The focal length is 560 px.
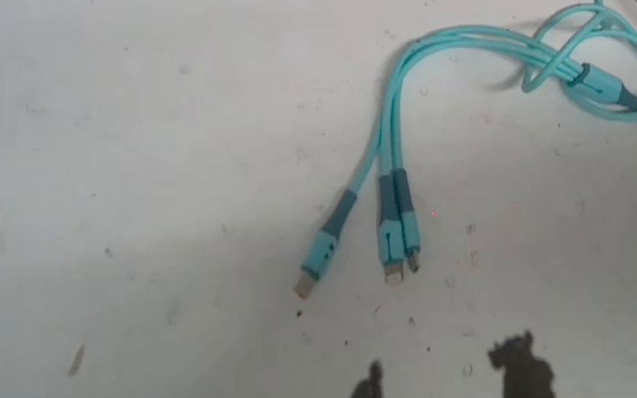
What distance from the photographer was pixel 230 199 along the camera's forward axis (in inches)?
8.96

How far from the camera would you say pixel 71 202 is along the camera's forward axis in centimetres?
22.7

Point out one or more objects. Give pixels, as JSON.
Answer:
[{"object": "teal three-headed cable", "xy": [386, 233]}]

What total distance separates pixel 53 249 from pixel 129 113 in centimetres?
5.3

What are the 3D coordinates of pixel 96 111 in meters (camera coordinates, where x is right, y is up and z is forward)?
(-0.084, 0.035, 0.241)

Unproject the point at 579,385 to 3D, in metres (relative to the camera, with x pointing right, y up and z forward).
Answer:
(0.094, -0.062, 0.201)

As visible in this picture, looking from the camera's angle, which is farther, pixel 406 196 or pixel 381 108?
pixel 381 108

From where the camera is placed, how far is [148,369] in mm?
207

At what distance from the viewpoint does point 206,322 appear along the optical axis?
21.1 centimetres

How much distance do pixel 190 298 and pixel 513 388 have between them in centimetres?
14.2

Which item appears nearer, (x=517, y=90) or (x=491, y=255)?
(x=491, y=255)

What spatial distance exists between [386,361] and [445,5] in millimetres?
160

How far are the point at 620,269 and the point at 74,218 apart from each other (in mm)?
207

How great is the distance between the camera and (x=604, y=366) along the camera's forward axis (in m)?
0.204

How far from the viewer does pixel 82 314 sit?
0.213 m

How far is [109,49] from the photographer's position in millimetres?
252

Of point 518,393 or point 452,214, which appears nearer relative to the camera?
point 518,393

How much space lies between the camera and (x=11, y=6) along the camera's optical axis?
0.852 feet
